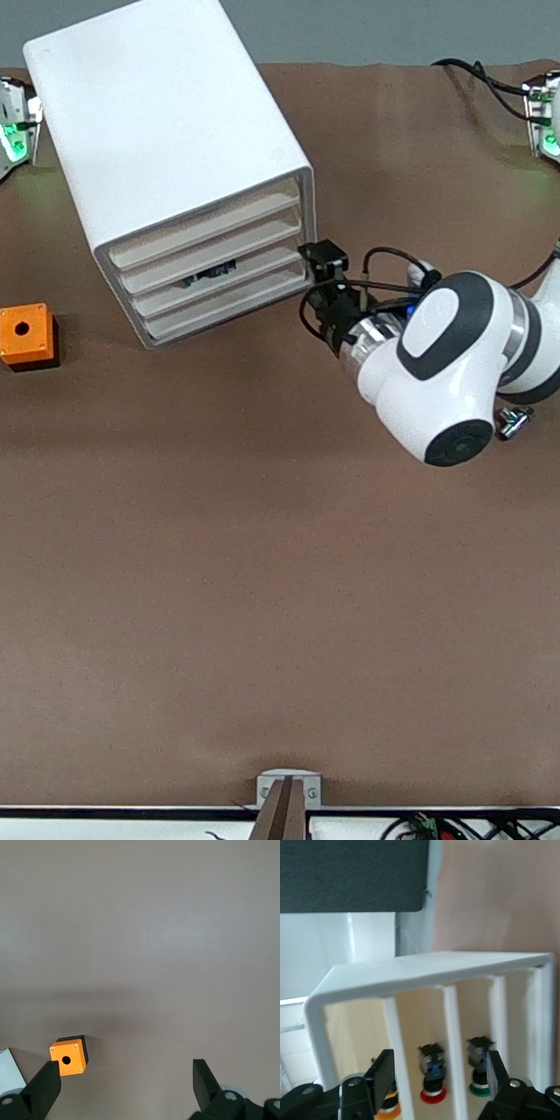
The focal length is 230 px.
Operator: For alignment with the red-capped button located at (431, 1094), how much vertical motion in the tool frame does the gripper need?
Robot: down 11.3 centimeters
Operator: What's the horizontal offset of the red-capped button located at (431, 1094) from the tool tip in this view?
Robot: left 2.3 centimeters
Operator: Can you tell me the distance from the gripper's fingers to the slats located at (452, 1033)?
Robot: roughly 10.2 centimeters
